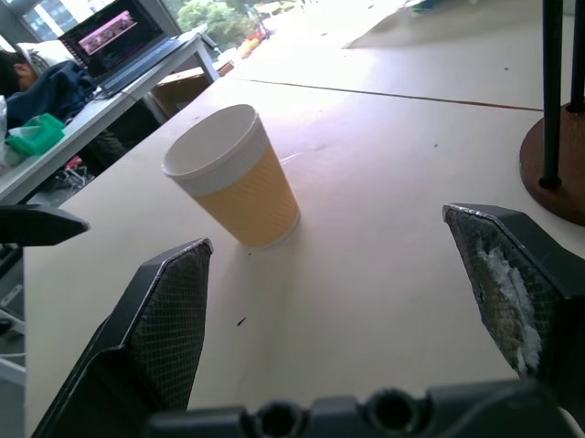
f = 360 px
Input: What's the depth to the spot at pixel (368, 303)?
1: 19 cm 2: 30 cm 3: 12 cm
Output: 1
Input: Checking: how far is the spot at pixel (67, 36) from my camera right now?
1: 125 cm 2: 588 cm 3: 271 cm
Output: 1
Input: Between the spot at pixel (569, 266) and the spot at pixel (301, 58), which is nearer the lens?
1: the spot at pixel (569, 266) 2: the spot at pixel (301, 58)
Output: 1
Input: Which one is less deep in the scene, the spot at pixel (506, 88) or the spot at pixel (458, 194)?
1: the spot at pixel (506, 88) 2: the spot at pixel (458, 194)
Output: 2
